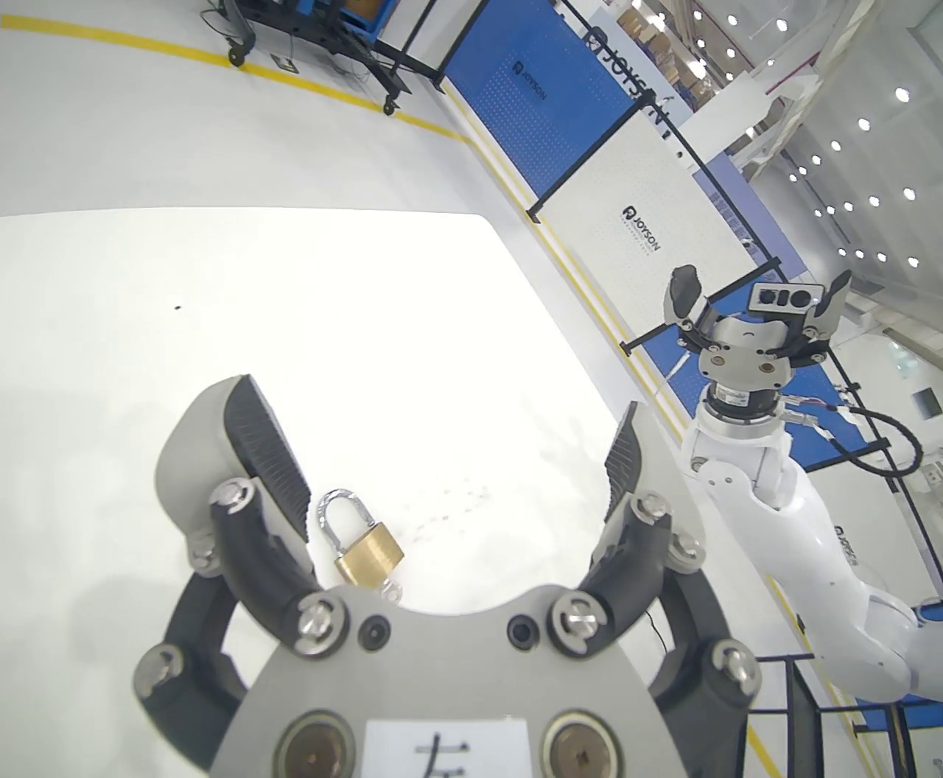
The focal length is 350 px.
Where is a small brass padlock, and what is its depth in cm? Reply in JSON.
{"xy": [371, 558], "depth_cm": 25.5}
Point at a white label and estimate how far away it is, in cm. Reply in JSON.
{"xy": [398, 749], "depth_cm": 4.6}
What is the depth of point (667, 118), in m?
2.256
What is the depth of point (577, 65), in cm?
244.1
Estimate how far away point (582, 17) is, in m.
2.307
